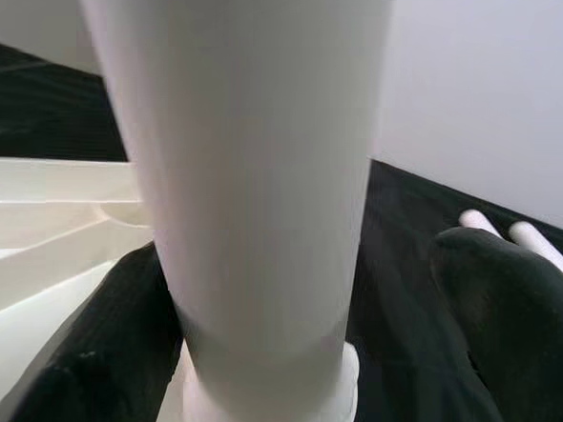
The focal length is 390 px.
> Tell me the distance from the camera to pixel (490, 353). Give it in centimeters.
7.1
> From where this photo was taken, how far away is pixel (522, 374)? Give it in centimeters.
6.4
> What's the distance between pixel (327, 411) and pixel (496, 265)? Give it in centimeters.
4.7
> Quick one: pixel (469, 192) nearer the lens than pixel (318, 371)? Write 1 for yes and 0 for no.
0
> Relative to the camera, is pixel (171, 245) nearer than pixel (327, 411)? Write 1 for yes and 0 for no.
1
> What is the true 3D distance from pixel (171, 245) to pixel (469, 192)? Give it in centimeters.
56.0
